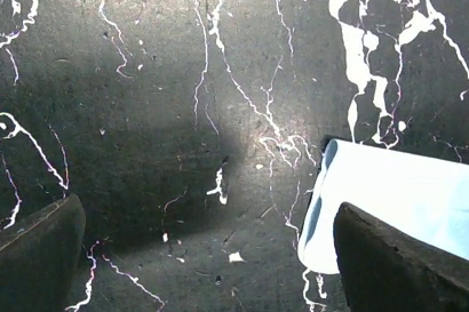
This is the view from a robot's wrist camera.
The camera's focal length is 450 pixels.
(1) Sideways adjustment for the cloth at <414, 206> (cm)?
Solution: Right by 10.1 centimeters
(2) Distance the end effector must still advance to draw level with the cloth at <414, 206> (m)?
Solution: About 0.040 meters
